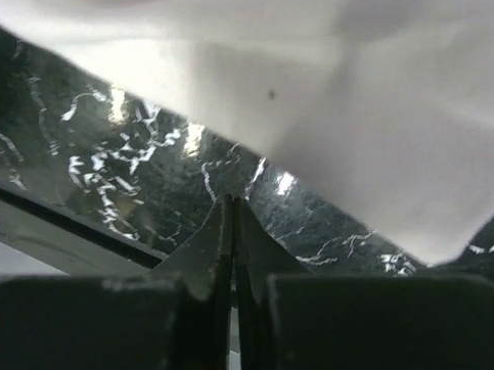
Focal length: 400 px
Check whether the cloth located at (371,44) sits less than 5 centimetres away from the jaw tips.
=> No.
